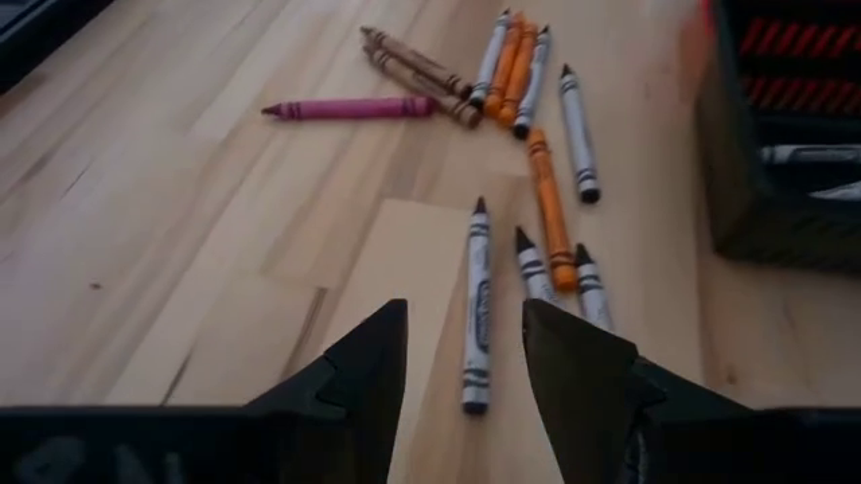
If a scanner bar swept this photo starting at its right side, which would it pass over later, the grey crayon at 569,85 or the maroon crayon at 390,106?
A) the grey crayon
B) the maroon crayon
B
Which should a helper touch first if told to work through the objects from left to right in this photo, the orange crayon at 560,256 or the maroon crayon at 390,106?
A) the maroon crayon
B) the orange crayon
A
When handing tools across in bottom-to-top image order, which of the maroon crayon at 390,106 or the orange crayon at 560,256 passes over last?
A) the maroon crayon
B) the orange crayon
A
Which direction, left or right, do you sweep the orange crayon at 560,256 to get it closer to the gripper, as the camera sees it?
A) left
B) right
A
Is the black basket at 778,227's pixel x-coordinate greater than half the image width?
A) no
B) yes
B
